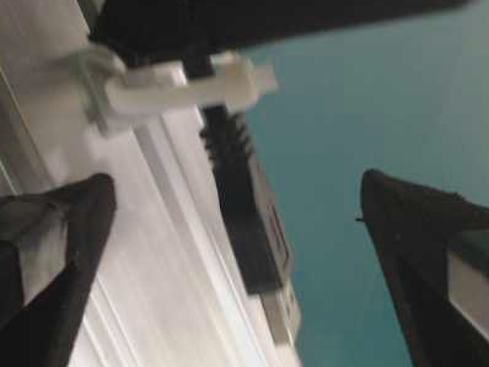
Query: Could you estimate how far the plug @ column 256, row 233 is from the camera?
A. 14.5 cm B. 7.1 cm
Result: A
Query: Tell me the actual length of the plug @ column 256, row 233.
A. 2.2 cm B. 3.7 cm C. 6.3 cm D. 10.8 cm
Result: B
